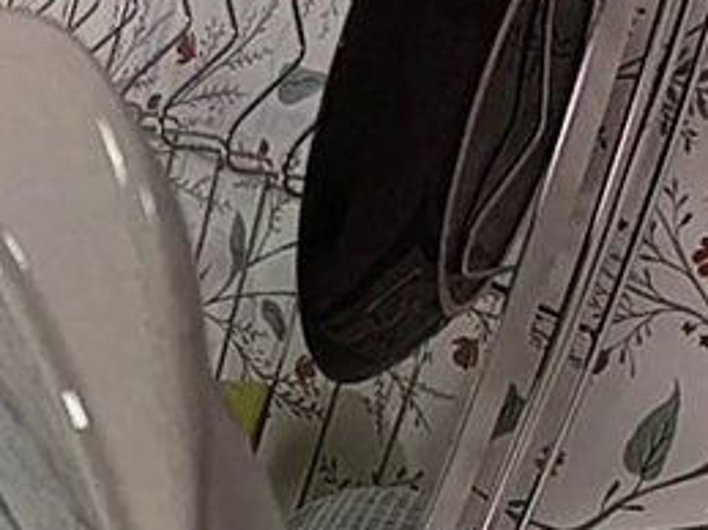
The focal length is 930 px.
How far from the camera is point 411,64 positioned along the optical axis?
0.546 feet

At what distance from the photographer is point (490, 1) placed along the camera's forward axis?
6.82 inches

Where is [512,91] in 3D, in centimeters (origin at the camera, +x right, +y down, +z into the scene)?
(3.2, -3.6, 18.7)

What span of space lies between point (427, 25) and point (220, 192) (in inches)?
10.29

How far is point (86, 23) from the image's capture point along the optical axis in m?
0.49

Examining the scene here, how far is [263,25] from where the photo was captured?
40.3 cm

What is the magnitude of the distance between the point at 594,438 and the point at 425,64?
0.17 m

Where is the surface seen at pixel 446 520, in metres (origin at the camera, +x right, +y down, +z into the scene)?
(0.022, 0.059, 0.210)

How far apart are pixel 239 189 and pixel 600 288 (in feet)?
0.57

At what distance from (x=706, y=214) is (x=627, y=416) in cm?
6.9

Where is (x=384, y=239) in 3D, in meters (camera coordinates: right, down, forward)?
(0.006, -0.005, 0.183)

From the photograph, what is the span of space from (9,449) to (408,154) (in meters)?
0.09

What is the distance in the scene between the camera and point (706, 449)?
0.887 ft

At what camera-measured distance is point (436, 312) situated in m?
0.21

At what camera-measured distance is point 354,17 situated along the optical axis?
0.524 feet

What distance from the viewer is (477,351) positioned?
12.81 inches

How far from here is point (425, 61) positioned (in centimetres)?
16.8
